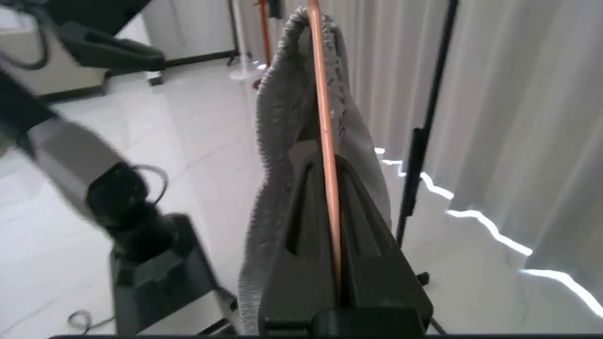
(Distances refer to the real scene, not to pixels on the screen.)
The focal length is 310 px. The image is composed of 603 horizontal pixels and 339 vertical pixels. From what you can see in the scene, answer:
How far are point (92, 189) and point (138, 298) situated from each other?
18.3 centimetres

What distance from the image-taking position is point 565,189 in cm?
109.2

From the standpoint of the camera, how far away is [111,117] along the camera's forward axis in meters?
2.733

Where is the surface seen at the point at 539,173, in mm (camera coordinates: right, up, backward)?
(938, -22, -1165)

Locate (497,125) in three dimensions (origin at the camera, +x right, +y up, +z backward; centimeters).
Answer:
(82.9, 17.6, -124.9)

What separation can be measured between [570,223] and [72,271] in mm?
2030

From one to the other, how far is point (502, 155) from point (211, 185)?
58.79 inches

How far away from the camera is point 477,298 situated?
116.6 cm

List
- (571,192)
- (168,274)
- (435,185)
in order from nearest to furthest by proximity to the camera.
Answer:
1. (168,274)
2. (571,192)
3. (435,185)

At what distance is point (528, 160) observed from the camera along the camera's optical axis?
46.92 inches

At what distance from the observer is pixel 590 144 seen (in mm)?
981

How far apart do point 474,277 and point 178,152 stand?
1904 mm

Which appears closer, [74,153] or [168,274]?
[74,153]

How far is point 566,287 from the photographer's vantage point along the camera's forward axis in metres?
1.164

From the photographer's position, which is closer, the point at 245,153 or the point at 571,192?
the point at 571,192

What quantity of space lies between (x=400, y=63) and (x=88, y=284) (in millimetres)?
1778

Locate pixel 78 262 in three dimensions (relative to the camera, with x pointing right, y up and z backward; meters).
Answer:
(-0.996, -0.427, -1.355)

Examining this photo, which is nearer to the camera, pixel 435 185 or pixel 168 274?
pixel 168 274

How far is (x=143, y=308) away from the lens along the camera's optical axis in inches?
17.60

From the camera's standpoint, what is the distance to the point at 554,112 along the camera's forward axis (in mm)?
1046

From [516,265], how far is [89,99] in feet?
12.512

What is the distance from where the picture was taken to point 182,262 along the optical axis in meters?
0.504

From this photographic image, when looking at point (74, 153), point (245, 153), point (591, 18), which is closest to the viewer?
point (74, 153)
